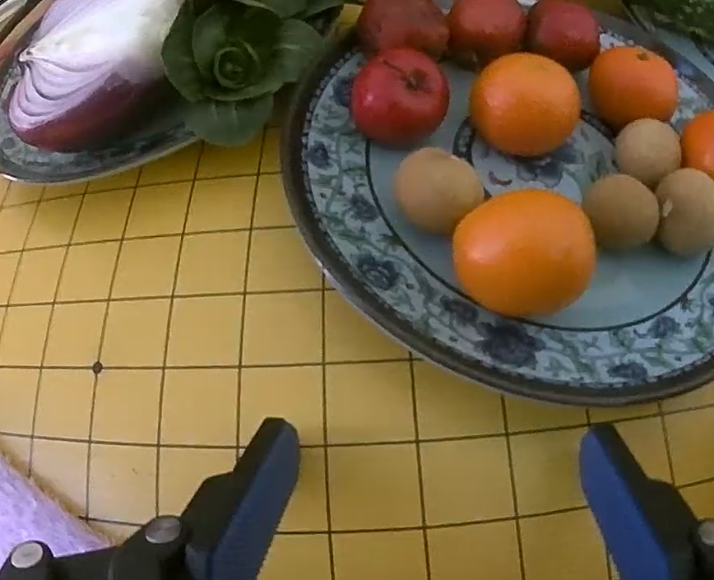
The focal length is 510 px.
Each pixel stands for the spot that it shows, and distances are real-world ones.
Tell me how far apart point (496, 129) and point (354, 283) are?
0.067 meters

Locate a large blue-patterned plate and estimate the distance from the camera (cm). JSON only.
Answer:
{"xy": [623, 347], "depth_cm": 12.2}

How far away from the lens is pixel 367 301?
12.1cm

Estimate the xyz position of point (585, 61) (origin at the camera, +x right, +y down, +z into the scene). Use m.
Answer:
(0.082, -0.087, 0.160)

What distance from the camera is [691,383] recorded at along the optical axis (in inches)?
4.15

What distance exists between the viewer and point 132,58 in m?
0.134

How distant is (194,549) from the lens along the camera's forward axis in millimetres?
71

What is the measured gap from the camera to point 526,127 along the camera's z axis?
5.50 inches

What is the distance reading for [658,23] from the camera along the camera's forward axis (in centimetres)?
19.9

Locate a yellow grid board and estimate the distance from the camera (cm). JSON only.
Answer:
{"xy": [195, 314], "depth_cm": 14.4}

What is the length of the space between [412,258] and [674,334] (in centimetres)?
7.9

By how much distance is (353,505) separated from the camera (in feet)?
0.387

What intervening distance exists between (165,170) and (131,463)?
0.331 ft

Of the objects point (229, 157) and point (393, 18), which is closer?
point (393, 18)

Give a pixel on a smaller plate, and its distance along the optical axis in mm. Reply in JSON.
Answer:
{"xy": [74, 162], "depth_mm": 152}

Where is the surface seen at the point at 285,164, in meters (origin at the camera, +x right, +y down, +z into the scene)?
(-0.021, -0.035, 0.139)

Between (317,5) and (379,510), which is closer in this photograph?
(379,510)

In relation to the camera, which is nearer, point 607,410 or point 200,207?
point 607,410

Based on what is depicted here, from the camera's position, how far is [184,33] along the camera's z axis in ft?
0.445

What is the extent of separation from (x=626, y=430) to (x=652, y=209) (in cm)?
6.4

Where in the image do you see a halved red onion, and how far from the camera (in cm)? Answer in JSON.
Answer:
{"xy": [96, 67], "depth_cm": 13.3}
